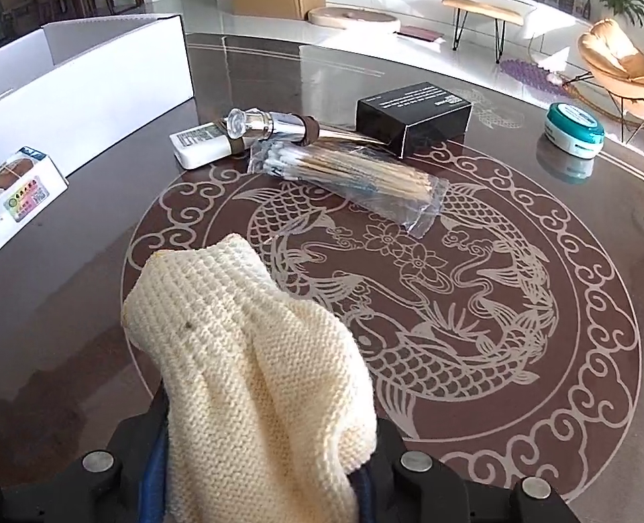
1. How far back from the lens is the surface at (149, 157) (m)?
0.365m.
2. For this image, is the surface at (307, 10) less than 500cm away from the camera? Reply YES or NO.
YES.
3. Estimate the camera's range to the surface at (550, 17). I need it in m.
2.116m.
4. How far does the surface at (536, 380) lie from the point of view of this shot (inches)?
8.2in.
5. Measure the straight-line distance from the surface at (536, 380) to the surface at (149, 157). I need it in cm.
37.1cm.
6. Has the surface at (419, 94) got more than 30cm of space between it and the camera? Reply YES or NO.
YES.
